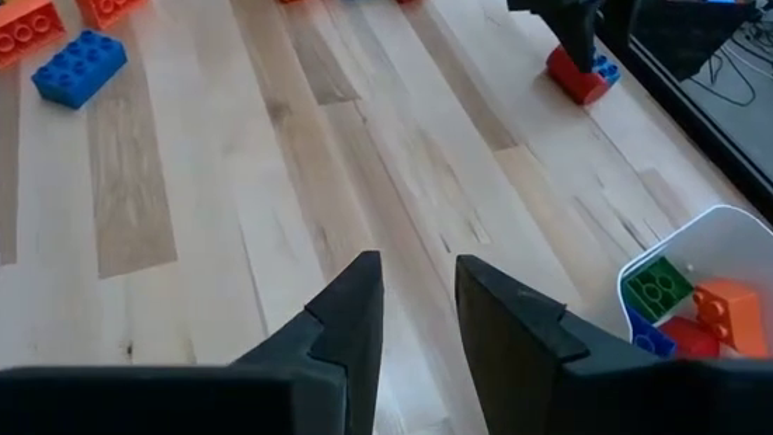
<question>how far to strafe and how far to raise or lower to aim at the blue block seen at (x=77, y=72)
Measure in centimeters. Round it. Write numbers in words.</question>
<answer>left: twenty-four centimetres and up: two centimetres</answer>
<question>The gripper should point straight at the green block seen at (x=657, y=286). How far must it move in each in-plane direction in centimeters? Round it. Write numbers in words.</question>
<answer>right: nineteen centimetres and down: twelve centimetres</answer>
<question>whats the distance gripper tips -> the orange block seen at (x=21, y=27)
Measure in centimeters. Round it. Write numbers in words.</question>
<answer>forty-two centimetres</answer>
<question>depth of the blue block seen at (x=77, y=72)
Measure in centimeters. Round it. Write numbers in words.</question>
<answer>thirty-four centimetres</answer>
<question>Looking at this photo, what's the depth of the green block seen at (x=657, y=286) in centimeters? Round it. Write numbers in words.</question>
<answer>thirty-two centimetres</answer>
